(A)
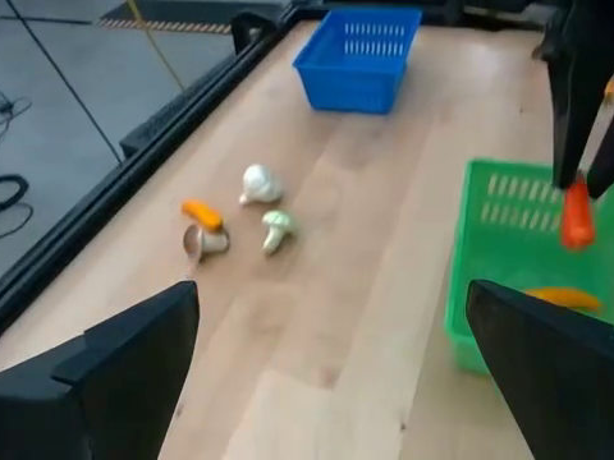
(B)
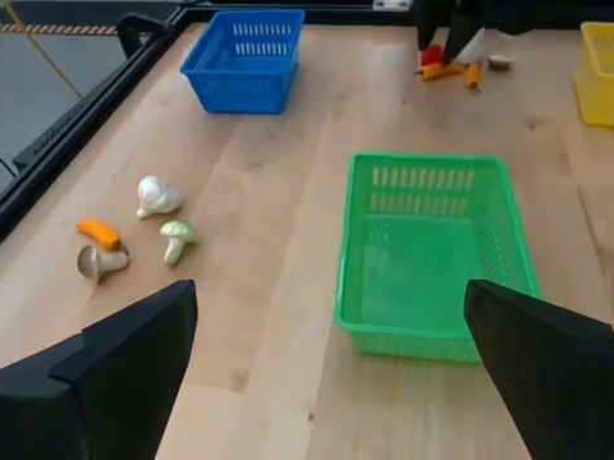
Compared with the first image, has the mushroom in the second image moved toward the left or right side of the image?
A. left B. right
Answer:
A
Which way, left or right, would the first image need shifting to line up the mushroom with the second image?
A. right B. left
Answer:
B
